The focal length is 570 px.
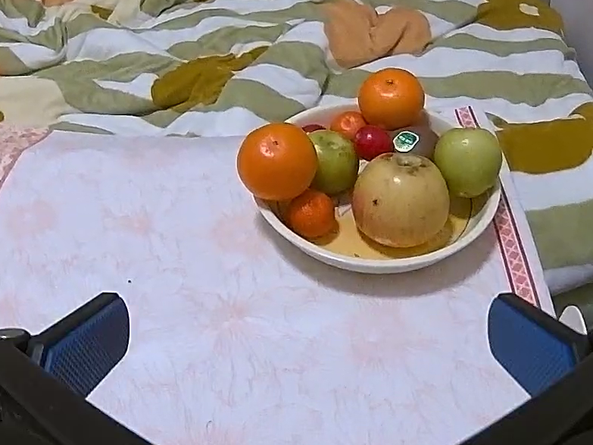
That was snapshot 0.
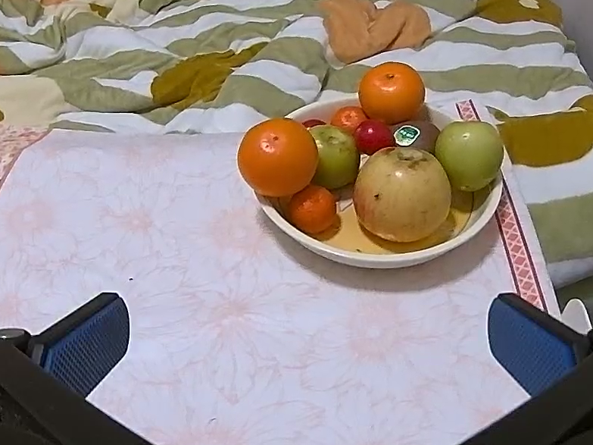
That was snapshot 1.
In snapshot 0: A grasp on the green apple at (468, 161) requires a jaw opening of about 5.3 cm.
